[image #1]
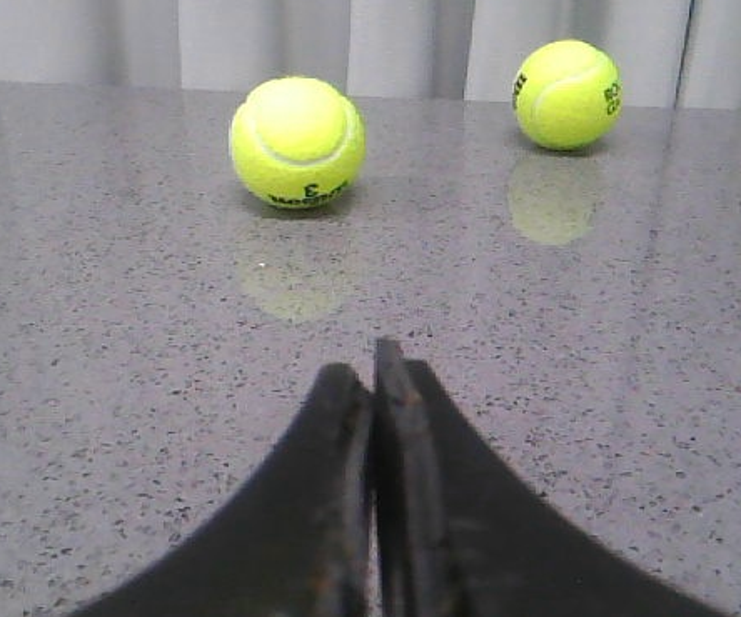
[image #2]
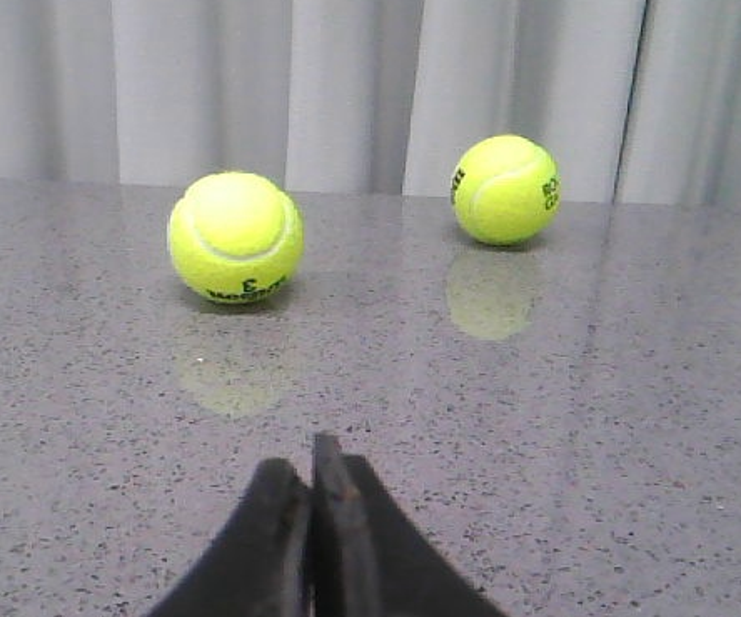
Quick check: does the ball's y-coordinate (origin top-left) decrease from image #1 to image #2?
No
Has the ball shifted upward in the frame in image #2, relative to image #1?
No
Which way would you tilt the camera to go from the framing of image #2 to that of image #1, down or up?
Down
